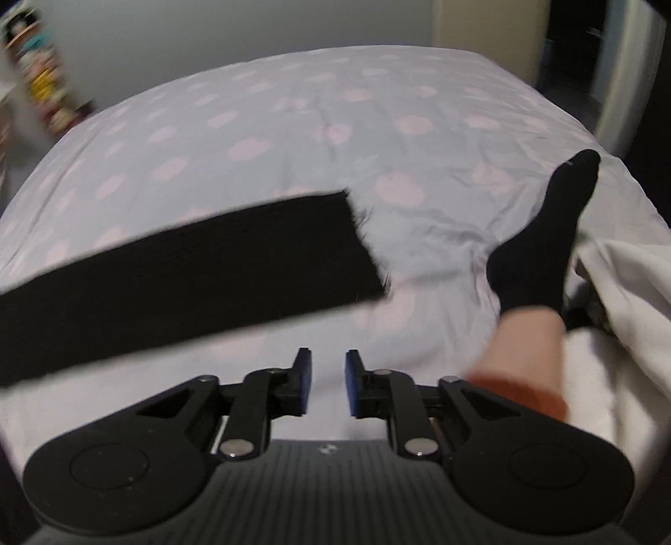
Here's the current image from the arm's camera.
(1) Tell me the distance from the camera to pixel (x=298, y=429). Use inches. Answer in a sentence.
Solution: Pixel (x=298, y=429) lies at roughly 9.7 inches from the camera.
(2) Is pixel (x=404, y=81) or pixel (x=407, y=106) the nearer one? Answer in a sentence.
Solution: Of pixel (x=404, y=81) and pixel (x=407, y=106), the shallower in depth is pixel (x=407, y=106).
(3) Tell me how far it is between pixel (x=407, y=106) and pixel (x=287, y=116). Use inches. Answer in a sentence.
Solution: Between pixel (x=407, y=106) and pixel (x=287, y=116), the distance is 9.4 inches.
(4) How long would a straight line from pixel (x=298, y=429) to pixel (x=404, y=81) be (inches)? Answer in a sentence.
Solution: The straight-line distance between pixel (x=298, y=429) and pixel (x=404, y=81) is 29.3 inches.
